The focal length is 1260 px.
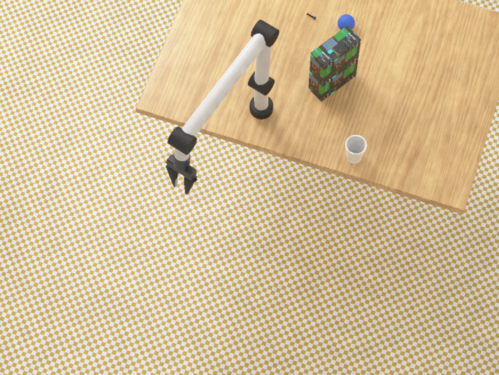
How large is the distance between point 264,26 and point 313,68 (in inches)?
13.63

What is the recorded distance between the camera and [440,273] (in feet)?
15.560

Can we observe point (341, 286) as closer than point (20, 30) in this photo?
Yes

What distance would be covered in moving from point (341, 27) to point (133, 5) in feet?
4.690

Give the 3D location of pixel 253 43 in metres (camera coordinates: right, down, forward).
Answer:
(0.010, -0.406, 3.566)

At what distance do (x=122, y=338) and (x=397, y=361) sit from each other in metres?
1.008

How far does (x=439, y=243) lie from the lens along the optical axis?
479.2 centimetres

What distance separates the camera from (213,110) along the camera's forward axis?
11.529ft

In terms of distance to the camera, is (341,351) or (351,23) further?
(341,351)

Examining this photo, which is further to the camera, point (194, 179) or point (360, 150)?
point (360, 150)

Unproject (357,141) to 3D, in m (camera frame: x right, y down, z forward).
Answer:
(0.331, -0.142, 3.870)

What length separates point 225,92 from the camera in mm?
3527

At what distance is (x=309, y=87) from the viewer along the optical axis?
13.137 ft

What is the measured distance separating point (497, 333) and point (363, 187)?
0.755 m

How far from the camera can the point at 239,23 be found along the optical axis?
4.117 meters

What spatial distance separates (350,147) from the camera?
3895 millimetres

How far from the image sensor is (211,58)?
406.4 cm

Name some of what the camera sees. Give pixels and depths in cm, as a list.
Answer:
- ball (345,21): 405.2 cm
